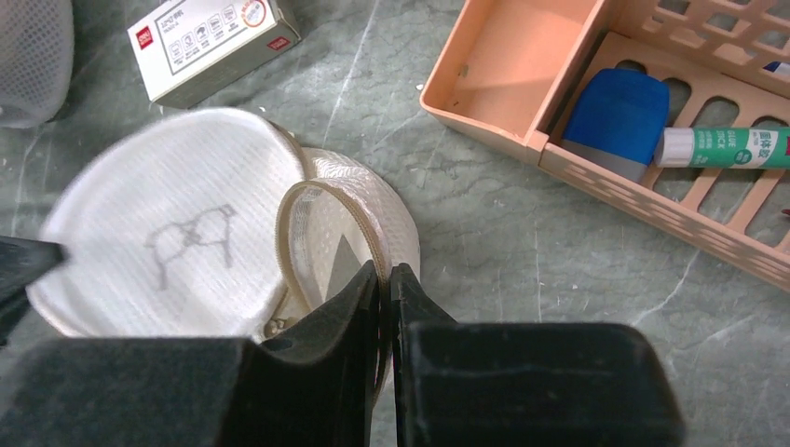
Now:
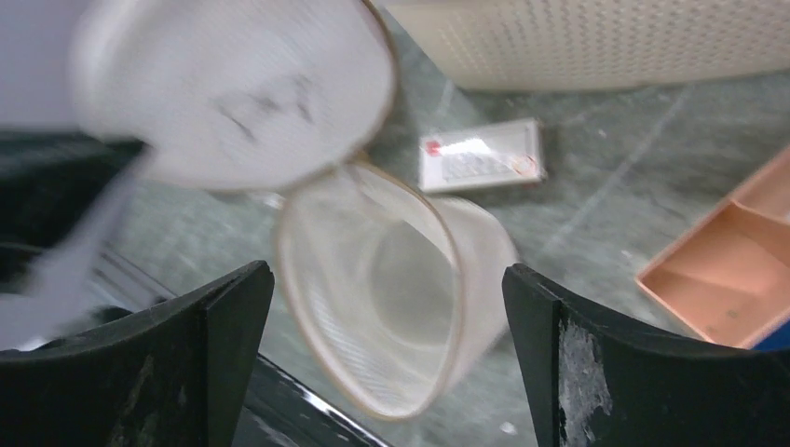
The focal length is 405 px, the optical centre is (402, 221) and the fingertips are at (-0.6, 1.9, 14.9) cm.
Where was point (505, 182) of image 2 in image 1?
[243, 47]
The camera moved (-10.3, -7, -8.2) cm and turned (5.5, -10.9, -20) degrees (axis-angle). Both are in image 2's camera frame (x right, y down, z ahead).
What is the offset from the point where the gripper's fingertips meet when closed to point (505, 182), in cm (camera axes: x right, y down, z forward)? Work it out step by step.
Match in image 1: (243, 47)
Lens distortion: small
With the camera's turn undone = (243, 47) rotated by (-5.5, 10.9, 20) degrees = (386, 69)
Parallax in x = 386 - 505 = -119 px
Pixels from centre = 386 - 402 = -16 px
Depth = (focal length · move right - pixels from centre · move ahead) / parallax = (405 · (-10.3) - (-16) · (-8.2)) / (-119) = (-4171.5 - 131.2) / (-119) = -4302.7 / (-119) = 36.2 cm
Right of the camera = (x - centre x) · depth / focal length = (505 - 402) · 36.2 / 405 = 9.2 cm
Down from the camera = (y - centre y) · depth / focal length = (182 - 221) · 36.2 / 405 = -3.5 cm
Offset = (right, down, depth) - fingertips = (9.2, -3.5, 36.2) - (-0.6, 1.9, 14.9) = (9.8, -5.4, 21.3) cm
Would closing now pinch that exact spot? no
